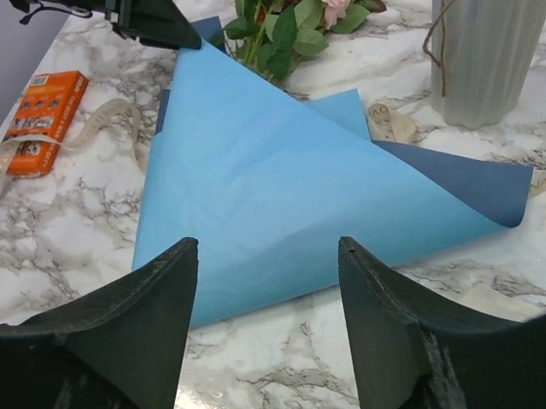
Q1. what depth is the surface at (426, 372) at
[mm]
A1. 57

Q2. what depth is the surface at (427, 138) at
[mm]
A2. 391

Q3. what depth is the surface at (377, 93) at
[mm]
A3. 432

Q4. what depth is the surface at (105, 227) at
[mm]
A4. 494

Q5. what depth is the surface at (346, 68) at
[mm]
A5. 462

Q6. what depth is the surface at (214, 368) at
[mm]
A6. 375

